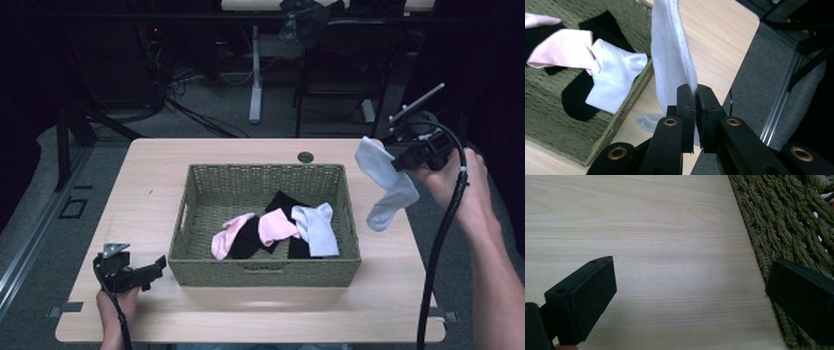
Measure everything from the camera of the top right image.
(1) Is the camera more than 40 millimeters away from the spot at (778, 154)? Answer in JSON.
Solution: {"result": true}
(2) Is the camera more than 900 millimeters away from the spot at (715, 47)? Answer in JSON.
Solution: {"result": false}
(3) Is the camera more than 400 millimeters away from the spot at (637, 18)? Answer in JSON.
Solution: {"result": false}
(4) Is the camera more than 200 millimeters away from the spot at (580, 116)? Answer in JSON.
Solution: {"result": true}
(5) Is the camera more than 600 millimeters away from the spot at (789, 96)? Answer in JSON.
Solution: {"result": true}
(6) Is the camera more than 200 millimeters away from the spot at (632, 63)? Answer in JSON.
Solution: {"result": true}
